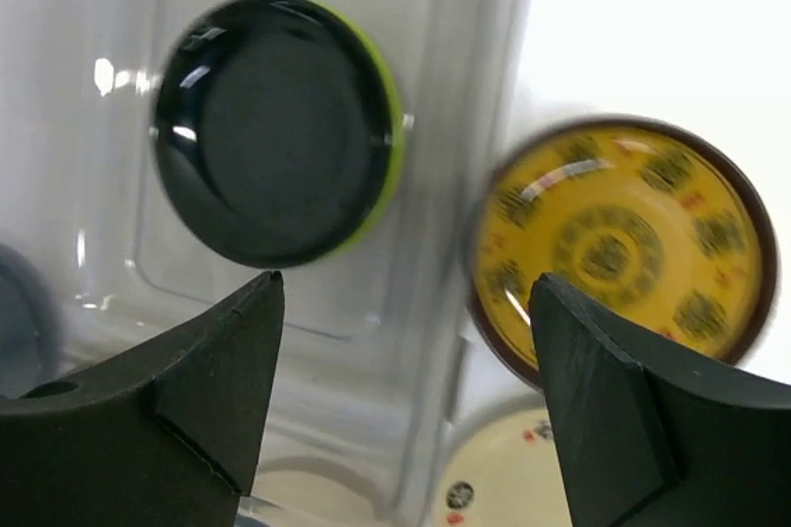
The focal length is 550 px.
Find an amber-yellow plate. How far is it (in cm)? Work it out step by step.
Location: (629, 208)
Edges: (473, 262), (771, 228)
Size in the image = √((771 − 473)² + (262 − 228)²) = 300 px
Actual size ≈ 14.5 cm
Distance from the camera = focal length × actual size / size in the image = 550 × 14.5 / 300 = 26.6 cm
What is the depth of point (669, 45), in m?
0.28
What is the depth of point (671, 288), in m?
0.28
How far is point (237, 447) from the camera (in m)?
0.11
